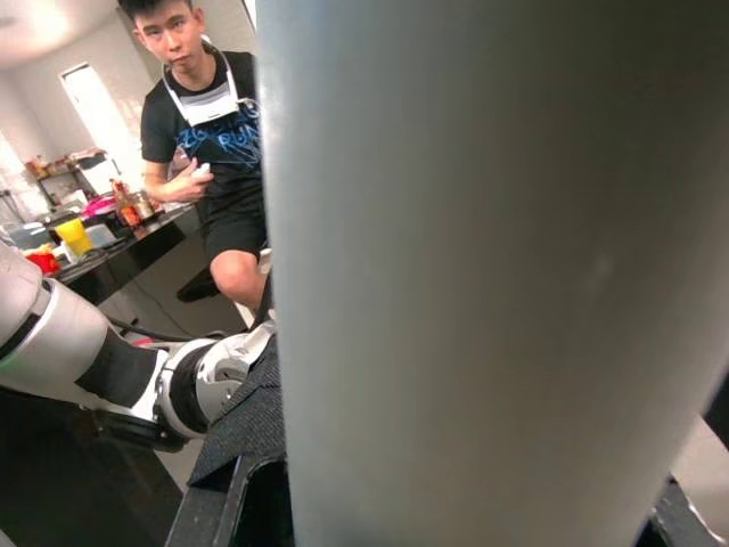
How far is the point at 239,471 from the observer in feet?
0.21

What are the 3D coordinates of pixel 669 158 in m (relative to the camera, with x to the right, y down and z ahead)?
(0.025, -0.009, 0.038)

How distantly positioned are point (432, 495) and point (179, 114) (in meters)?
1.34

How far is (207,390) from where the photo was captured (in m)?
0.30

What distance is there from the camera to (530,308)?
0.04m

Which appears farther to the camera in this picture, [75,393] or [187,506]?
[75,393]

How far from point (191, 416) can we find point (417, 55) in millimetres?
317

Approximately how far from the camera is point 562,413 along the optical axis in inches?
1.89

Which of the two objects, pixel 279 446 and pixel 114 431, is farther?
pixel 114 431

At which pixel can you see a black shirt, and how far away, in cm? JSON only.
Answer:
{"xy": [211, 127], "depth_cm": 123.2}

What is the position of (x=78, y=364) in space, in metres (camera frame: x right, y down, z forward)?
(-0.175, 0.058, 0.278)

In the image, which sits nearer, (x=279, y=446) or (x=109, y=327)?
(x=279, y=446)

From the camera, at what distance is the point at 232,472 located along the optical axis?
0.07 m

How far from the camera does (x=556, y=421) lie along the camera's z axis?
0.05 meters

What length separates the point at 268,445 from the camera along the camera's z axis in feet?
0.22

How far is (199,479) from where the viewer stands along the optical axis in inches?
2.53

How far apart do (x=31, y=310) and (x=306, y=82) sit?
28.6 cm
